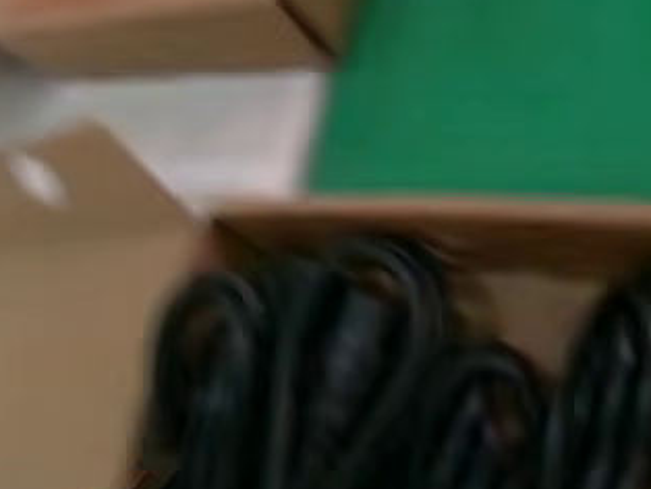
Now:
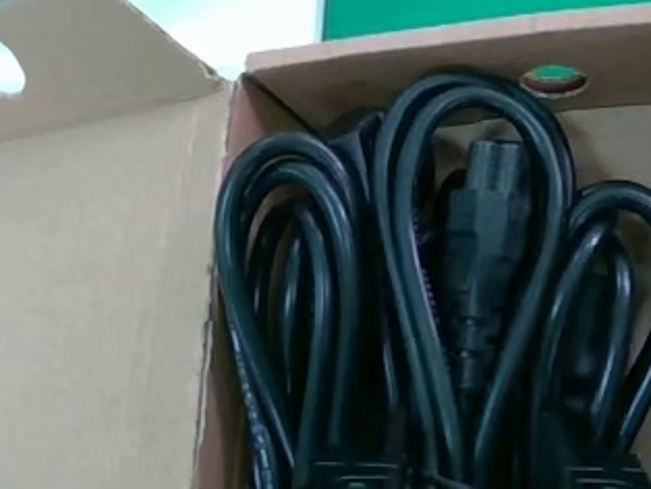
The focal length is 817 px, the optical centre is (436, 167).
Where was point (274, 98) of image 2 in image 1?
[240, 235]
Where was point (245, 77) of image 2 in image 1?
[212, 218]
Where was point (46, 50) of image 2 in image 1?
[73, 177]
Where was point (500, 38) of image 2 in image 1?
[396, 214]
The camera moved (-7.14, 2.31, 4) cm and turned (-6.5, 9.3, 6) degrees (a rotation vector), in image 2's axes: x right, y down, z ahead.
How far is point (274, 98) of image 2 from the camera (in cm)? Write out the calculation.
Match in image 1: (240, 235)
Lens distortion: small
With the camera's turn undone = (240, 235) rotated by (6.5, -9.3, -6) degrees = (98, 172)
Parallax in x = 98 - 274 = -176 px
Pixels from centre = 98 - 436 = -338 px
Depth = (focal length × move right - pixels from centre × move ahead) / parallax = (817 × (-7.14) - (-338) × 4) / (-176) = (-5833.38 - (-1352)) / (-176) = -4481.38 / (-176) = 25.5 cm
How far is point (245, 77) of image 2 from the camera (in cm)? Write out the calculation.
Match in image 1: (212, 218)
Lens distortion: small
With the camera's turn undone = (212, 218) rotated by (6.5, -9.3, -6) degrees = (64, 157)
Parallax in x = 64 - 245 = -181 px
Pixels from centre = 64 - 436 = -372 px
Depth = (focal length × move right - pixels from centre × move ahead) / parallax = (817 × (-7.14) - (-372) × 4) / (-181) = (-5833.38 - (-1488)) / (-181) = -4345.38 / (-181) = 24.0 cm
